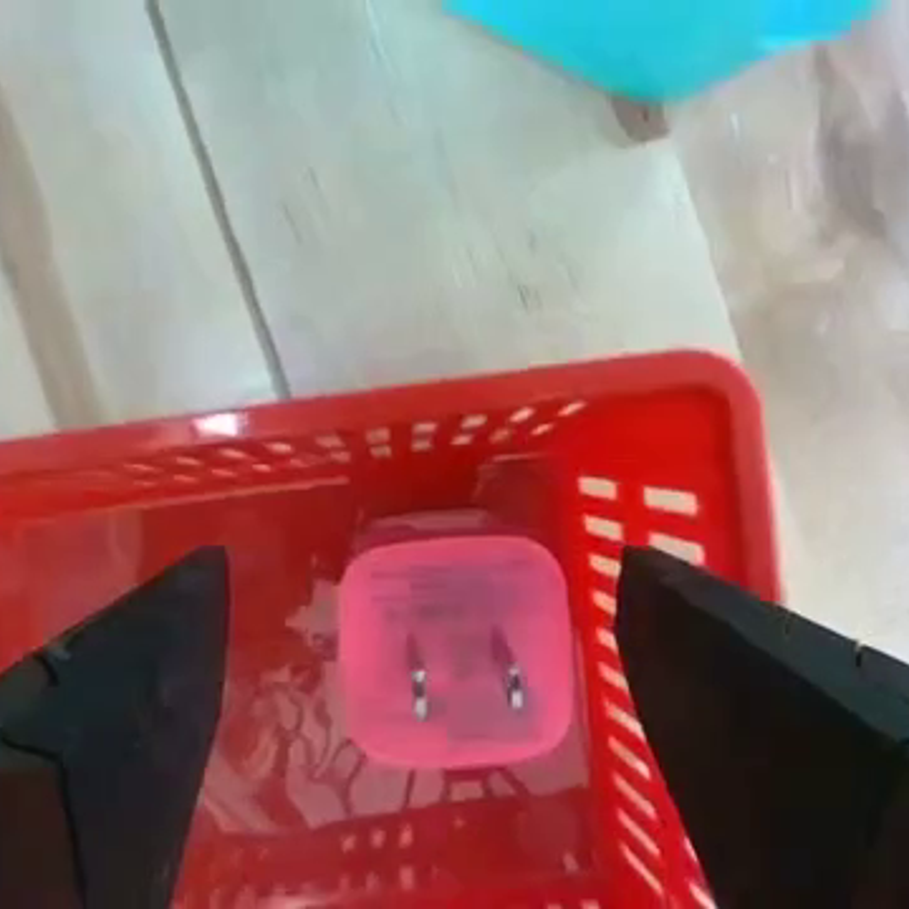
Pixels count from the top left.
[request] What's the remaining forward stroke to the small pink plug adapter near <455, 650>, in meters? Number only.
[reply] 0.009
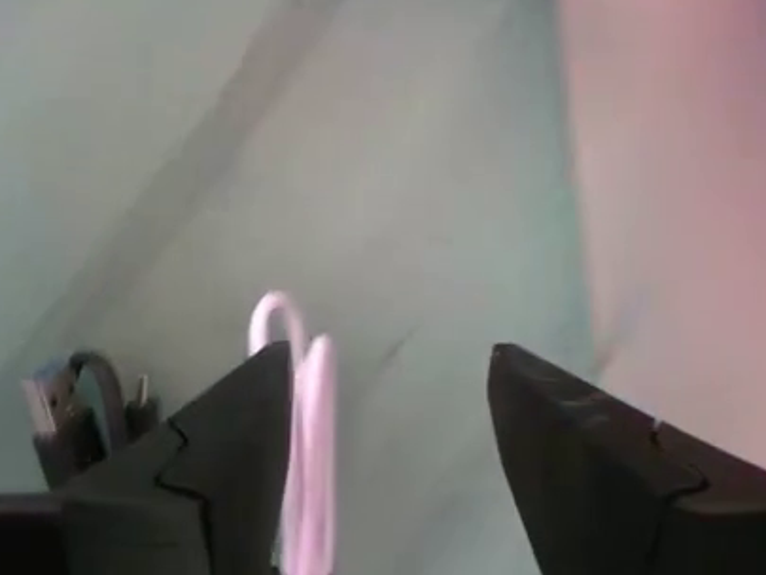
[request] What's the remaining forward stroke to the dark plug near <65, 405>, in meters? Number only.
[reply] 0.016
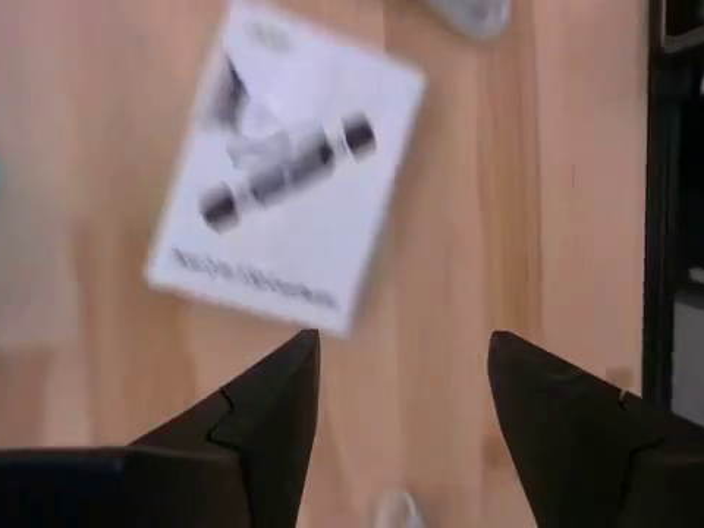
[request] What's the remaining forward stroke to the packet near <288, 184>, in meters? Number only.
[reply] 0.092
